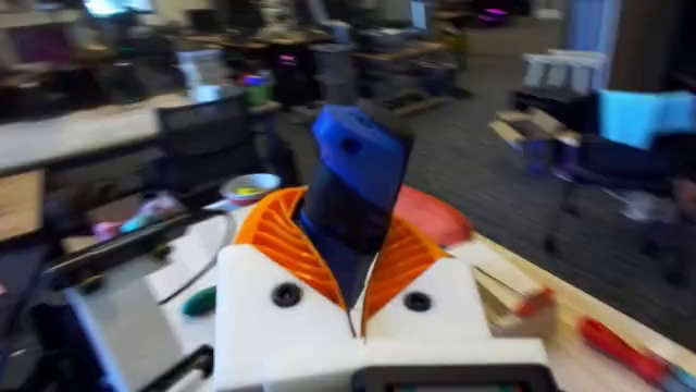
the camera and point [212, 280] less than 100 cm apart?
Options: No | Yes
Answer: Yes
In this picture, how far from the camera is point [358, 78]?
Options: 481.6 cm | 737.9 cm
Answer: 481.6 cm
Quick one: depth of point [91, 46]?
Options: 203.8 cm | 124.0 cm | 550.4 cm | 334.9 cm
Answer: 334.9 cm
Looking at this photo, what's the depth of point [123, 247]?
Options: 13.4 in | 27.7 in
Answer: 13.4 in
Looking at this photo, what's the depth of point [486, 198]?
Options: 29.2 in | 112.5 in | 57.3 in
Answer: 112.5 in
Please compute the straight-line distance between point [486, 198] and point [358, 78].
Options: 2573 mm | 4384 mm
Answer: 2573 mm
